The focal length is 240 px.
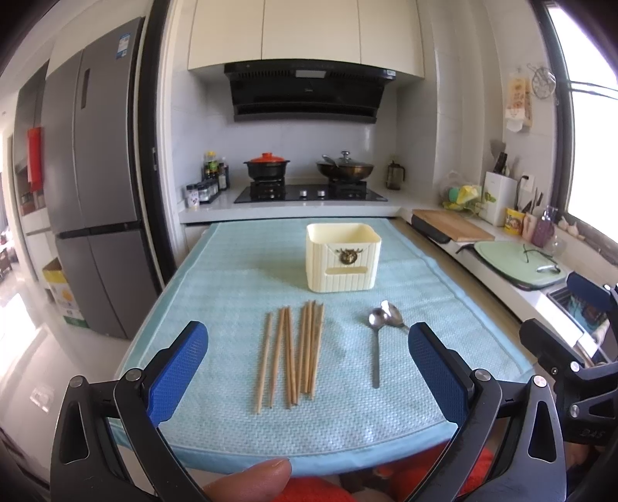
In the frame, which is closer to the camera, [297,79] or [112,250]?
[112,250]

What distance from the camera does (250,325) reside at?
0.445m

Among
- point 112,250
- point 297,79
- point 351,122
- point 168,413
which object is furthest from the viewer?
point 351,122

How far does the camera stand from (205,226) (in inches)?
39.21

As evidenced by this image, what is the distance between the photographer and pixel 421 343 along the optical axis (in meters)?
0.093

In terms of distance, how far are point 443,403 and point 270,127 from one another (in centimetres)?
155.8

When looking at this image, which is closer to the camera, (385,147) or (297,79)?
(297,79)

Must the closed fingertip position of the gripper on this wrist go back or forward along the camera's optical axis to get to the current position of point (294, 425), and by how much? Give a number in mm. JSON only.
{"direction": "forward", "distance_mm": 128}

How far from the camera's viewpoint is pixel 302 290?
0.557 m

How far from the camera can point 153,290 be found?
103.1cm

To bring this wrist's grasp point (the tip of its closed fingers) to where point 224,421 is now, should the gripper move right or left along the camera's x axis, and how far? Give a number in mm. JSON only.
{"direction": "left", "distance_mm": 112}

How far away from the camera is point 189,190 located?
37.99 inches

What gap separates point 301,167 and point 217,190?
1.797ft

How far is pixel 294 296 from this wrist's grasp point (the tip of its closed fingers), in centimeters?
41.0

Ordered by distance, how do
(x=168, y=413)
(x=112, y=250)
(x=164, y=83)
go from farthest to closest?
1. (x=112, y=250)
2. (x=164, y=83)
3. (x=168, y=413)

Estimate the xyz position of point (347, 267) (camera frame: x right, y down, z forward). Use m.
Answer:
(0.088, 0.027, 0.519)

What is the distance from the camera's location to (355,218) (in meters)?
1.015

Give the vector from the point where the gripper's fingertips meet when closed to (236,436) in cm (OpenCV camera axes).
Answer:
(-9.2, 20.1, 10.6)

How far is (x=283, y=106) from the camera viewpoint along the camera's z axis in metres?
1.198

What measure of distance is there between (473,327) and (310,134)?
1381mm

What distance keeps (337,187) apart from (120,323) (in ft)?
5.097

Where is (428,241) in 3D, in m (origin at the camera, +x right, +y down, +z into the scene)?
(0.465, -0.052, 0.831)

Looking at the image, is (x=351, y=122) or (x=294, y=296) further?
(x=351, y=122)

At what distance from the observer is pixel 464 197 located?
3.022 ft

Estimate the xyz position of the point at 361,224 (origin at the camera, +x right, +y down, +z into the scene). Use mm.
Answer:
(141, -79, 604)

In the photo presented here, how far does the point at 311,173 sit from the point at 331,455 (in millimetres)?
1495

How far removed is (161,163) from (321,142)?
988 mm
